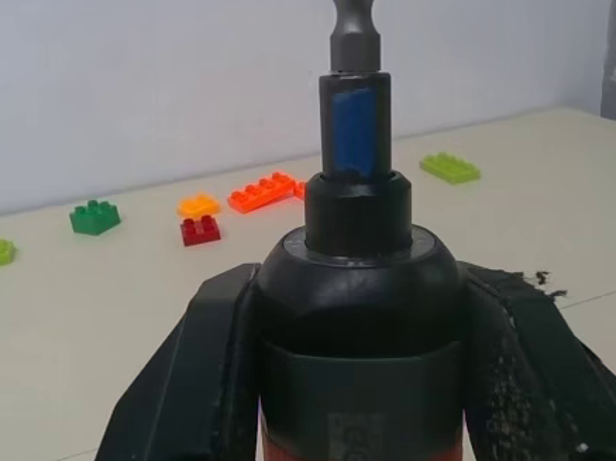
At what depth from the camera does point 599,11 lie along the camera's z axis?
738 mm

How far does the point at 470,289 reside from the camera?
3.35 inches

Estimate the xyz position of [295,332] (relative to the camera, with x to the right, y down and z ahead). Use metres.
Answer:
(-0.002, 0.015, 0.080)

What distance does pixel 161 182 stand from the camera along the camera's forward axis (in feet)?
2.04

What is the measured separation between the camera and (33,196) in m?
0.59

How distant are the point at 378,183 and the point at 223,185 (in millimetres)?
528

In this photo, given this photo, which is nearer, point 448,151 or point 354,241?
point 354,241

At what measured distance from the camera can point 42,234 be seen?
523mm

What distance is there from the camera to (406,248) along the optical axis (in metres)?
0.08

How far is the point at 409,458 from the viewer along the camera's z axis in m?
0.08

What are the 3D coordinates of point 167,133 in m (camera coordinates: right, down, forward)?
(-0.154, -0.106, 0.605)

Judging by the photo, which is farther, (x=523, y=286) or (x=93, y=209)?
(x=93, y=209)

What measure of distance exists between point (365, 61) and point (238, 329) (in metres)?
0.04

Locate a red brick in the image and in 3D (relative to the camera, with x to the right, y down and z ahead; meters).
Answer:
(200,230), at (-0.090, 0.000, 0.469)

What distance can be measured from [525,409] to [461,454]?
1.23 inches

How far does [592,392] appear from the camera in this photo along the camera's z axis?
0.06 metres

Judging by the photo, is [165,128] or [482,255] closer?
[482,255]

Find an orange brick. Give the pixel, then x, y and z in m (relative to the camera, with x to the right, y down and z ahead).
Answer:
(262, 192), at (-0.044, -0.036, 0.535)

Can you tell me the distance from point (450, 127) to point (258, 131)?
0.26 meters
